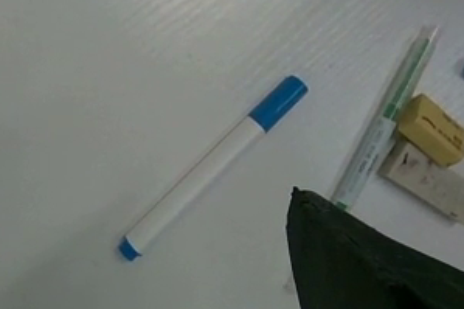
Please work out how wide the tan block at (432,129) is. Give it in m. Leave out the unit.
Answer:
0.02
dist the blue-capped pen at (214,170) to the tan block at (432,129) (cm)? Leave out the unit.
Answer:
11
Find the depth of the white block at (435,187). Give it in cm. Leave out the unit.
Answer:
31
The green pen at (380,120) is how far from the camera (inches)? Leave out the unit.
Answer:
12
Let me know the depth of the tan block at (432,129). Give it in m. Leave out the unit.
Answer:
0.29
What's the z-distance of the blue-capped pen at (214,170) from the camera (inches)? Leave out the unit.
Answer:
12
